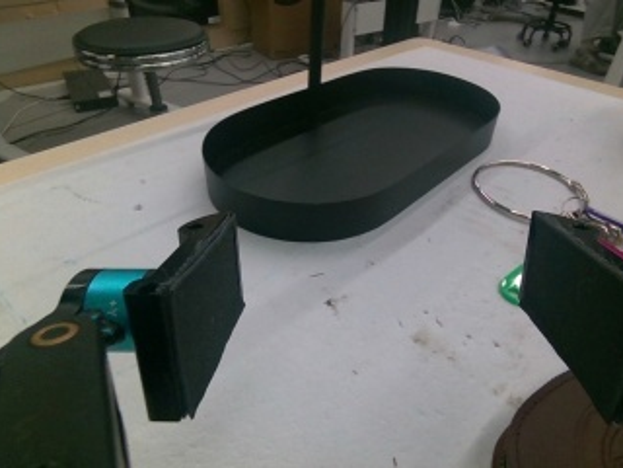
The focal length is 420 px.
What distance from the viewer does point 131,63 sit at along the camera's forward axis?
99.8 centimetres

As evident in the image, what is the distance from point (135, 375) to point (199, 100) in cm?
201.5

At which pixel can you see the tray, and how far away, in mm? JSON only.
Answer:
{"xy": [351, 158], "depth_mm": 354}

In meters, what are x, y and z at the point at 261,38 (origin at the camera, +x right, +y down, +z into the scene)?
(-0.293, -1.175, 2.560)

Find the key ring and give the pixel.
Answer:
[524,186]

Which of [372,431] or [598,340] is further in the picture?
[372,431]

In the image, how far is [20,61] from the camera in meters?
1.466

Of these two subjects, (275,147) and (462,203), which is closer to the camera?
(462,203)

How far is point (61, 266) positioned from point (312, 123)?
240 mm

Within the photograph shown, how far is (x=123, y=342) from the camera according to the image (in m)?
0.079

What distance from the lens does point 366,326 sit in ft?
0.714

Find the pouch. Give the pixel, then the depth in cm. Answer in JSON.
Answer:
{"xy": [577, 435], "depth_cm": 14.5}

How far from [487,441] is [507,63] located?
57.9 centimetres

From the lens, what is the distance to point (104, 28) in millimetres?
1106

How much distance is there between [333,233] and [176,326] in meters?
0.197

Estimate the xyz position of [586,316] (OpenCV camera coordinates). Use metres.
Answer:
(0.054, 0.016, 0.078)

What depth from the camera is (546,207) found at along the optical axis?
0.301 m

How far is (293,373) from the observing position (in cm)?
19.8

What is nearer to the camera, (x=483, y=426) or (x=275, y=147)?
(x=483, y=426)

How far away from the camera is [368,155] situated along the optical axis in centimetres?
36.0
